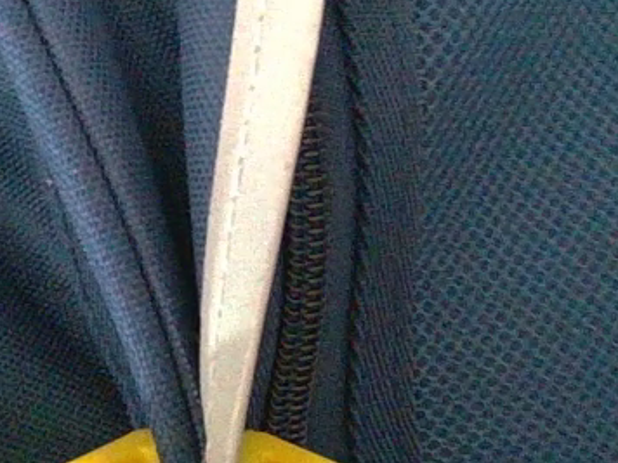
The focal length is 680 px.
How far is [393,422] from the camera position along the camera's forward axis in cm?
10.7

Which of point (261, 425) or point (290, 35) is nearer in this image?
point (290, 35)

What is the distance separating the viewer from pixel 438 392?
0.110 meters

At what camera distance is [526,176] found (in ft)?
0.372

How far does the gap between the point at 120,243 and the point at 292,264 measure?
0.026 m

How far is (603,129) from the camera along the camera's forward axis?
11.6cm

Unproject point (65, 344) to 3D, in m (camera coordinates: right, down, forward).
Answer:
(-0.039, 0.018, 0.106)

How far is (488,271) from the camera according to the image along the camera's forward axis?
112 mm

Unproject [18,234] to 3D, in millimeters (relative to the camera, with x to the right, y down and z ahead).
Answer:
(-47, 1, 106)

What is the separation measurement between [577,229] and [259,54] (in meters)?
0.068

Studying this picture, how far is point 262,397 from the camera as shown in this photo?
0.095 m

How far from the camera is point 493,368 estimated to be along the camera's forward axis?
111 mm

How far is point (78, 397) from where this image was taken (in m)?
0.106

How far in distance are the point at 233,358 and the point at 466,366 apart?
0.051m

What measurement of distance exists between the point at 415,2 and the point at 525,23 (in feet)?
0.065

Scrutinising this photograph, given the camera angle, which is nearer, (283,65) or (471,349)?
(283,65)

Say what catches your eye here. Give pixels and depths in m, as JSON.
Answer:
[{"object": "grey trim strip", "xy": [257, 148], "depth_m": 0.070}, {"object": "student bag", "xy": [523, 148], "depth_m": 0.113}]

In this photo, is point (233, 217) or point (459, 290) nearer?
point (233, 217)
